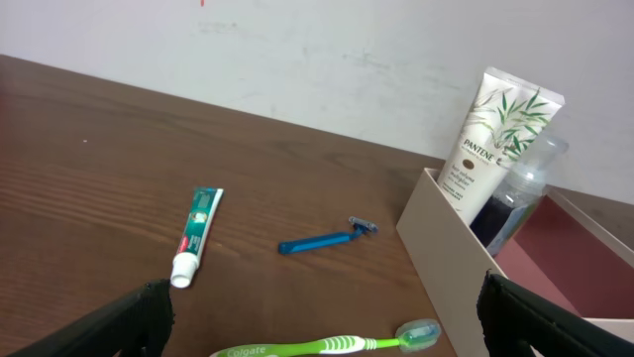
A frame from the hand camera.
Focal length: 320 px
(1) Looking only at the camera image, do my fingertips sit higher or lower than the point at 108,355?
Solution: higher
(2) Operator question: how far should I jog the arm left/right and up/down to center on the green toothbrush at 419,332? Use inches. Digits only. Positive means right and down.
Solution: 3.4, 6.4
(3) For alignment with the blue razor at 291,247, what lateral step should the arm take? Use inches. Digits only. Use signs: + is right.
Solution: -1.1
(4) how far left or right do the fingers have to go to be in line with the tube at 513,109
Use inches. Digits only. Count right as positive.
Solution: 6.8
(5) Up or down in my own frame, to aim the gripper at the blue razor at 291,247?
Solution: down
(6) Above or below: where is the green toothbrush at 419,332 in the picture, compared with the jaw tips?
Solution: below
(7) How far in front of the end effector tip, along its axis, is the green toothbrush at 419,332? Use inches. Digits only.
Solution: 4.5
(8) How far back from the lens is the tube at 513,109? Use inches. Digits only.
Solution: 11.1
